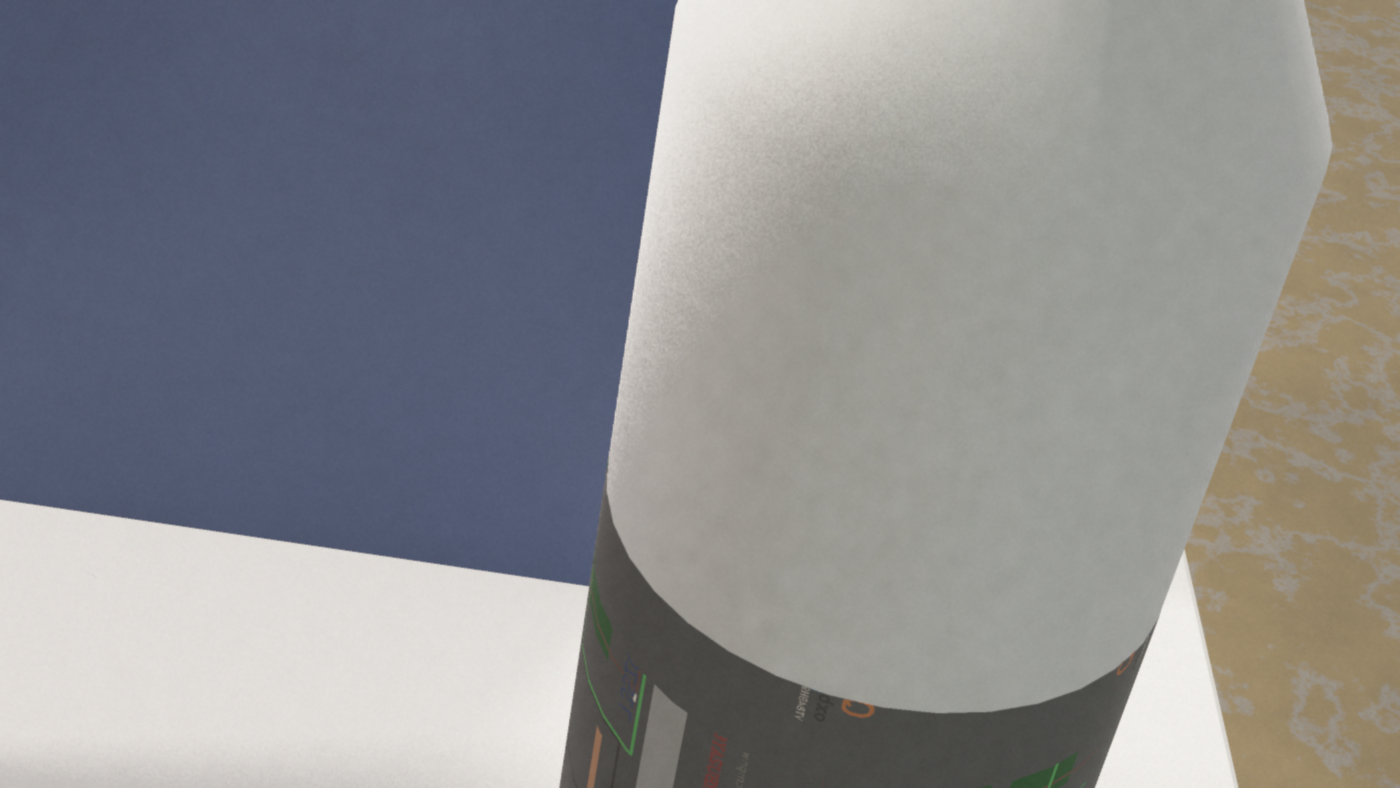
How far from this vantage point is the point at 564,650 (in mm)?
506

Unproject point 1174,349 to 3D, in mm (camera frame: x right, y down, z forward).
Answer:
(59, -5, 256)

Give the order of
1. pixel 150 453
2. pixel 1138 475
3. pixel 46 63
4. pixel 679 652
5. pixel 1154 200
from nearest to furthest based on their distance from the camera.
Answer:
pixel 1154 200
pixel 1138 475
pixel 679 652
pixel 46 63
pixel 150 453

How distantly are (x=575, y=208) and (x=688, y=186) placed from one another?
7.71 inches

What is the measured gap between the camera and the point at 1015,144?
23.8 cm

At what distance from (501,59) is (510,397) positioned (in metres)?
0.09

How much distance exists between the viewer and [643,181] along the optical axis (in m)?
0.45

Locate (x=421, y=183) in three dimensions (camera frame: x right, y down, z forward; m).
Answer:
(-0.062, -0.047, 0.457)

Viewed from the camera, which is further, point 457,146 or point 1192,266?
point 457,146

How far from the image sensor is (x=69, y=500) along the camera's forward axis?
519 mm

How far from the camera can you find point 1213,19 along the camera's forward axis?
24.1 centimetres

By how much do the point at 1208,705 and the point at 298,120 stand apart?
0.27 meters

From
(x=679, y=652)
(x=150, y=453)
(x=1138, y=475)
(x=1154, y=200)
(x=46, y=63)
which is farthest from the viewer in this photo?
(x=150, y=453)

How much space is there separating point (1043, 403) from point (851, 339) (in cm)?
2.5

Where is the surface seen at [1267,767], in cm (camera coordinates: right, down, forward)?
(46.6, 30.7, 170.1)

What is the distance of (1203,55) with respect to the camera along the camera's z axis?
0.791ft

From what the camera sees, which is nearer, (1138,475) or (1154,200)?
(1154,200)

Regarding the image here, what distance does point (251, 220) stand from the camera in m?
0.47

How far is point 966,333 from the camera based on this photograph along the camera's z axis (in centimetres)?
24.8

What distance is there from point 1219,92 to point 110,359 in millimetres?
321

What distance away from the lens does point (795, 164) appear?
0.808ft

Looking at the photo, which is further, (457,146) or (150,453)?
(150,453)
